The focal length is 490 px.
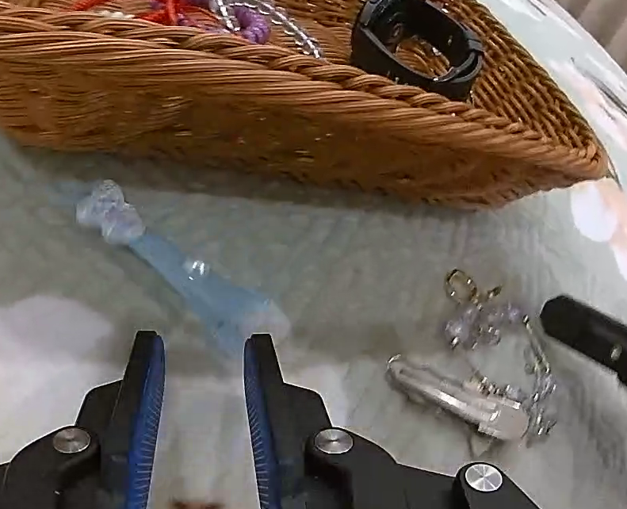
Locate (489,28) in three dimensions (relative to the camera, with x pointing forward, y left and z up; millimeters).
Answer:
(269, -116, 135)

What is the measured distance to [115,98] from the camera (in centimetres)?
11.8

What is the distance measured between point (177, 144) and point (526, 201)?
21.6 centimetres

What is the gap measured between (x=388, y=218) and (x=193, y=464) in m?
0.13

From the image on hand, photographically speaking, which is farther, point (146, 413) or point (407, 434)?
point (407, 434)

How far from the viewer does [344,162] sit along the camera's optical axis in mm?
175

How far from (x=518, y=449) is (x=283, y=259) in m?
0.12

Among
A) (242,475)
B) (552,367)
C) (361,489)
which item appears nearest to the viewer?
(361,489)

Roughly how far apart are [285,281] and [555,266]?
17.0cm

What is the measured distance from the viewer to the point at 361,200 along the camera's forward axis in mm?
200

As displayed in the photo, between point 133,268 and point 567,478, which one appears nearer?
point 133,268

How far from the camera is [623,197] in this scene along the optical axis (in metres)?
0.39

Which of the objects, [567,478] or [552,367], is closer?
[567,478]

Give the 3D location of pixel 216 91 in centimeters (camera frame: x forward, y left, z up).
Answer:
(10.8, 2.2, 3.8)

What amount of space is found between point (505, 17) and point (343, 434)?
0.72 metres

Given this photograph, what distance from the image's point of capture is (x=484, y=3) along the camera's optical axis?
62.9cm

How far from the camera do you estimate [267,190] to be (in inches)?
7.05

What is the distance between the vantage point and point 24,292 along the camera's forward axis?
11.6 cm

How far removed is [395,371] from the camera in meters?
0.16

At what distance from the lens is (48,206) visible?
135 mm

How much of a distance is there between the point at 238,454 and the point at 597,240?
0.28m

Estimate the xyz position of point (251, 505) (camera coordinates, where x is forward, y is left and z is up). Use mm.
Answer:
(114, 13, -65)

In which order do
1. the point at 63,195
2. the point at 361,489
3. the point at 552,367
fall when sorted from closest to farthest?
the point at 361,489 < the point at 63,195 < the point at 552,367
